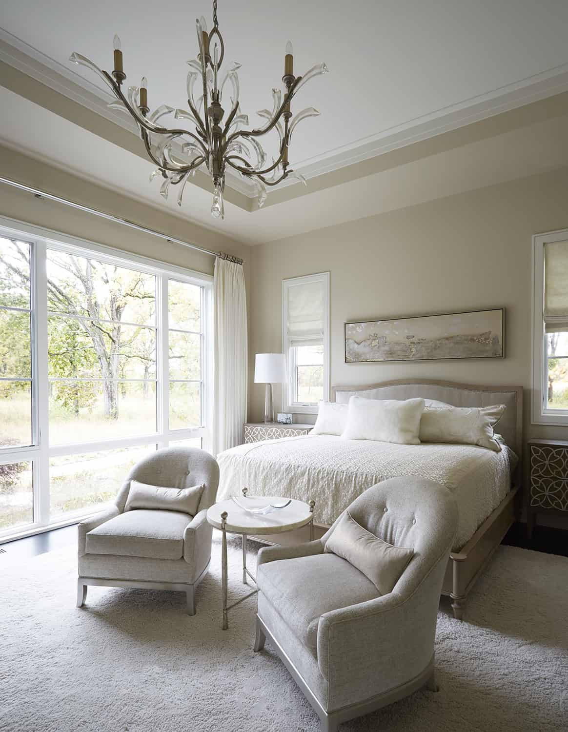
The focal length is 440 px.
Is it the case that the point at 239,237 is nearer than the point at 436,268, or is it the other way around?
the point at 436,268

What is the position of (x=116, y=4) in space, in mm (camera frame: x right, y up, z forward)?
(-905, 1952, 2371)

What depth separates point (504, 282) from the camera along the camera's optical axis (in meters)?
3.97

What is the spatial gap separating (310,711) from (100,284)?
12.3 feet

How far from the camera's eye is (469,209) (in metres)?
4.14

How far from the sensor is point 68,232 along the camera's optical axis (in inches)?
147

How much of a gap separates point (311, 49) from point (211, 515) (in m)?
2.82

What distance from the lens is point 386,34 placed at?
256cm

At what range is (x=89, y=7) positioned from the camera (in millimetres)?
2385

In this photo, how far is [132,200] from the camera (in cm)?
424

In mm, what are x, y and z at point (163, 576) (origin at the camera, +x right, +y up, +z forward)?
(-646, -1126, 2348)

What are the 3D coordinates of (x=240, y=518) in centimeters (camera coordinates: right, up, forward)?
(-22, -78, 224)

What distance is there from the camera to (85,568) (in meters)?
2.41

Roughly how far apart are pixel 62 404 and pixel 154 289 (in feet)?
5.03

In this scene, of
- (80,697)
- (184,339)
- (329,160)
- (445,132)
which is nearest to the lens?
(80,697)

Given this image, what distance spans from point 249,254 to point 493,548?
14.1ft

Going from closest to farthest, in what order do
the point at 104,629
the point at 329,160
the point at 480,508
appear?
the point at 104,629, the point at 480,508, the point at 329,160

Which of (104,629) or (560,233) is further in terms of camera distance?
(560,233)

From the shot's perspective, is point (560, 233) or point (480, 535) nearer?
point (480, 535)

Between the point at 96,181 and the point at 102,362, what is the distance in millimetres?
1619

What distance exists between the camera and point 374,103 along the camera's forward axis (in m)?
3.20

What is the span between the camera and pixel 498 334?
155 inches

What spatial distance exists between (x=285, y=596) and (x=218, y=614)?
33.2 inches
